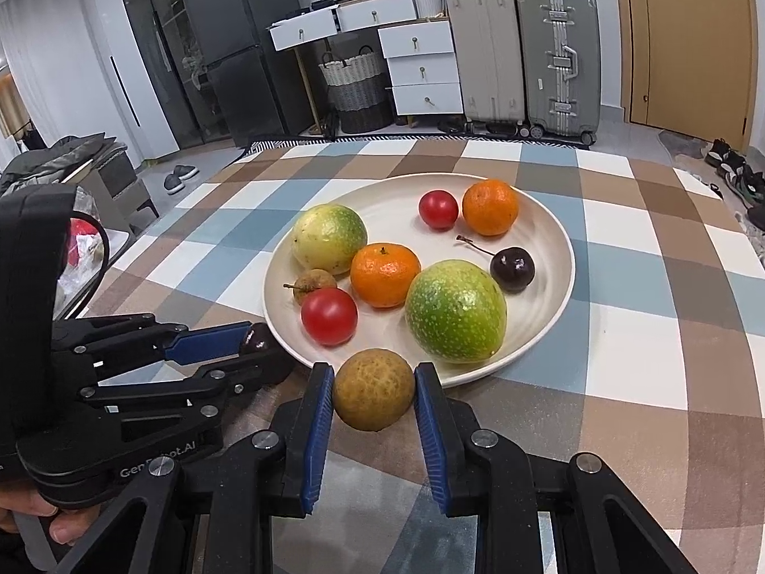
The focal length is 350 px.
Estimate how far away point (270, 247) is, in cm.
33.4
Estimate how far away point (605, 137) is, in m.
1.682
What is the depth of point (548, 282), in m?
0.214
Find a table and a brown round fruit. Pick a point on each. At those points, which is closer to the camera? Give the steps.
Table: at (641, 294), depth ≈ 19.8 cm
Brown round fruit: at (373, 389), depth ≈ 11.2 cm
Comparison: 11.2 < 19.8
Closer: brown round fruit
